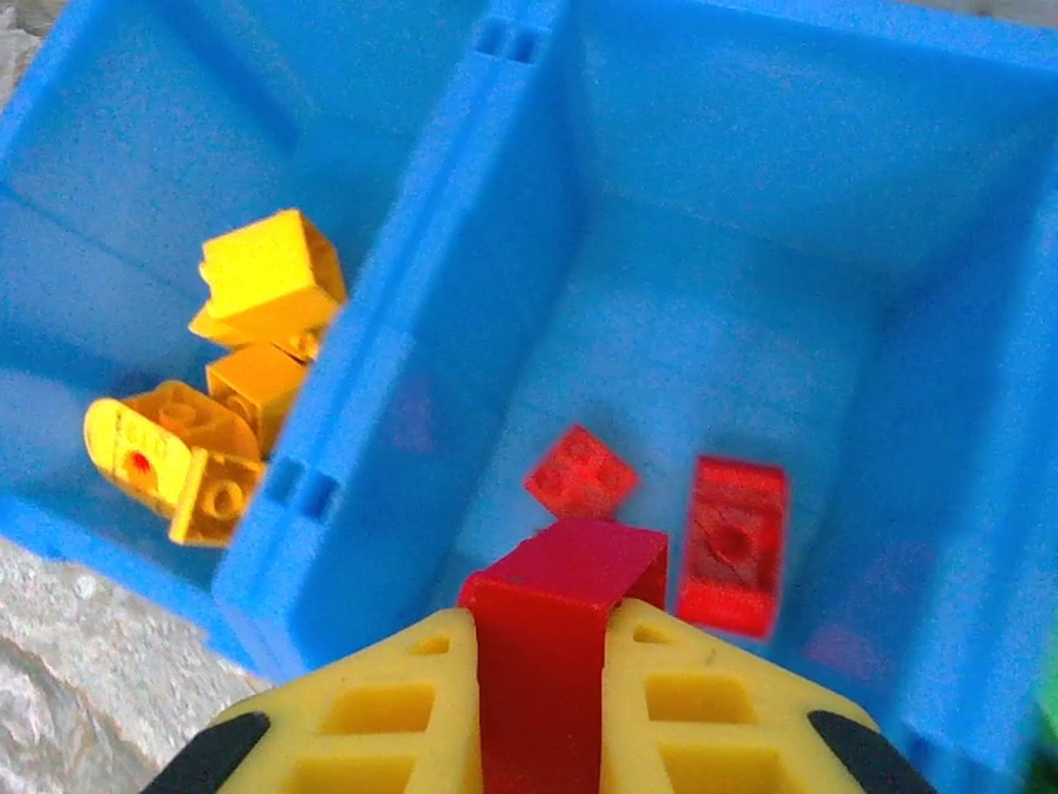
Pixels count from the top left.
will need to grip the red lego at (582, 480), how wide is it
Looks like 3.3 cm.
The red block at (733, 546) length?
I'd guess 5.8 cm.
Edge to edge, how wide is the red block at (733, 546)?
I'd put it at 3.2 cm.
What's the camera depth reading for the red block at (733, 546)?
I'd say 22.6 cm.
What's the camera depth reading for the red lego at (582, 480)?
The camera is 24.1 cm from the red lego at (582, 480).
